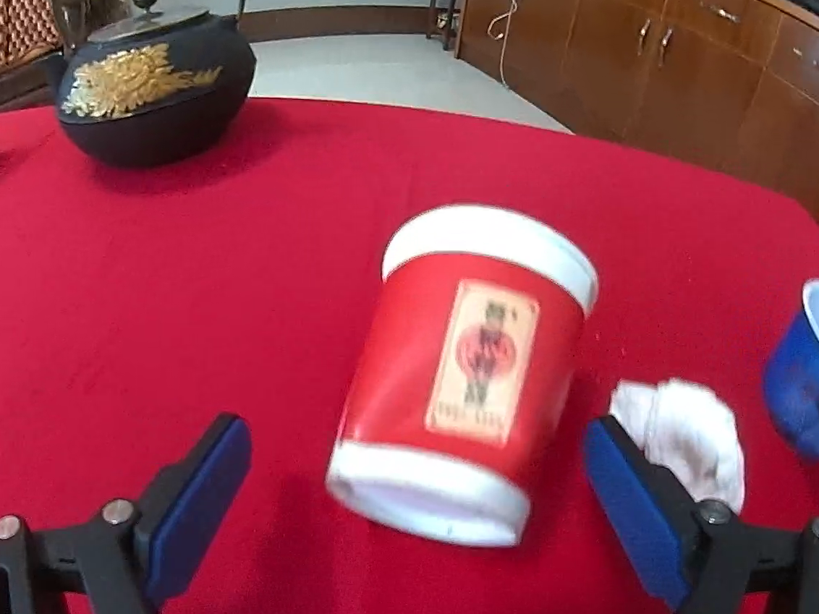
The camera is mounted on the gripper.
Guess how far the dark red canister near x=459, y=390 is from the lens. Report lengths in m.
Maybe 0.099 m.
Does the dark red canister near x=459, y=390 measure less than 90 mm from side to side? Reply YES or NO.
YES
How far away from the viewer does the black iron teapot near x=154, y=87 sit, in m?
Somewhere near 0.198 m.
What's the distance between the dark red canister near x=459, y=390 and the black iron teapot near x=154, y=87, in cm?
My estimate is 23.2 cm.
